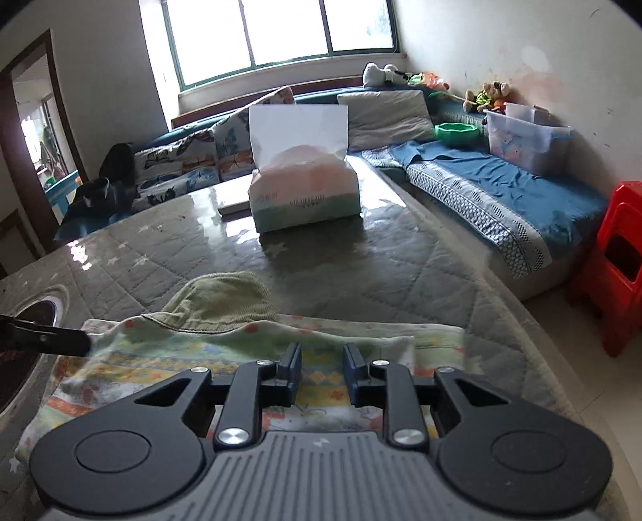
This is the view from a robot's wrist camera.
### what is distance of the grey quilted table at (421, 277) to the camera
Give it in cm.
23.8

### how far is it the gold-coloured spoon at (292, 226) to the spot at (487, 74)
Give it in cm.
not in frame

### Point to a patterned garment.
(169, 361)

